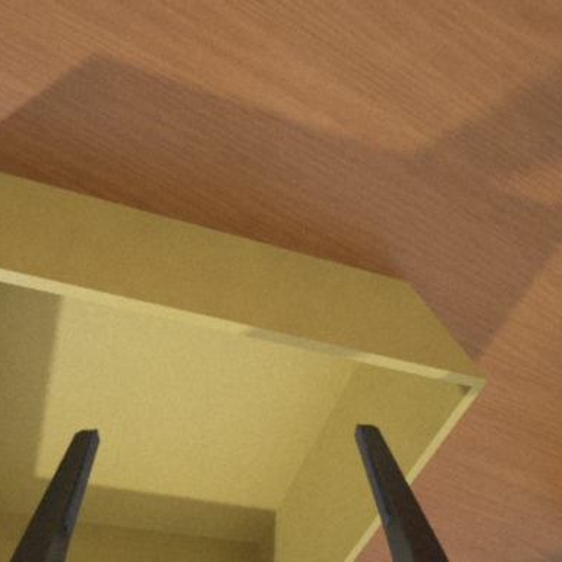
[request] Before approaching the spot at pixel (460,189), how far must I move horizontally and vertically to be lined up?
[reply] 9 cm to the right and 5 cm up in the gripper's frame.
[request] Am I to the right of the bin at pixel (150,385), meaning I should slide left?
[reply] yes
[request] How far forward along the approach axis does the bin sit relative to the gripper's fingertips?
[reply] Around 6 cm to go.
